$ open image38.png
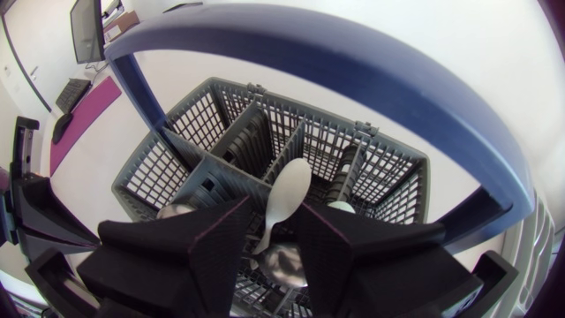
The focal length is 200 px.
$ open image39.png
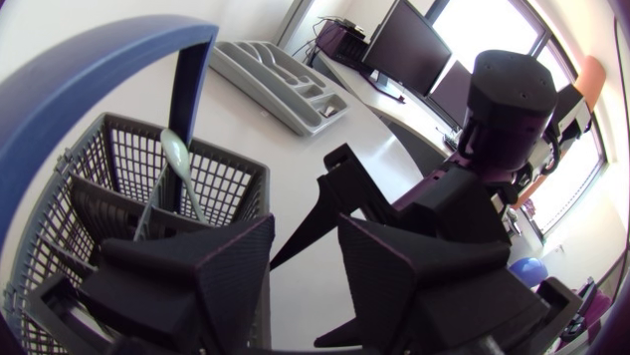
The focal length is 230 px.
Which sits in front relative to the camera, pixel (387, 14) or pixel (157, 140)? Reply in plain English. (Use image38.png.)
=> Going with pixel (157, 140).
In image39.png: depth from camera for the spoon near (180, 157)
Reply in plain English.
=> I'd estimate 12.8 centimetres.
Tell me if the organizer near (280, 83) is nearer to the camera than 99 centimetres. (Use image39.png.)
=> Yes
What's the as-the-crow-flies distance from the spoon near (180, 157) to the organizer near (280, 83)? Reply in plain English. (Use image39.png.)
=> The distance is about 41.1 centimetres.
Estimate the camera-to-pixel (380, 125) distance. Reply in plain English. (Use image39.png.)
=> 77.8 centimetres, roughly.
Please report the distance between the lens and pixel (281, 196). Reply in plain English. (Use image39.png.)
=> Around 32.2 centimetres.
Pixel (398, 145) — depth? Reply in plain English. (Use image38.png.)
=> It's about 14.8 centimetres away.
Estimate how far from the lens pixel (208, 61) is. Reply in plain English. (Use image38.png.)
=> Roughly 44.2 centimetres.
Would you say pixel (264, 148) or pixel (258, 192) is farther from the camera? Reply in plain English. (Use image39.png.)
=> Pixel (264, 148), by depth.
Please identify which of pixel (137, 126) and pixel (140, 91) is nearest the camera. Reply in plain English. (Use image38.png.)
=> Looks like pixel (140, 91).
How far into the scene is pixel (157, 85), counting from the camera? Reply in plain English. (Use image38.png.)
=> About 41.3 centimetres.
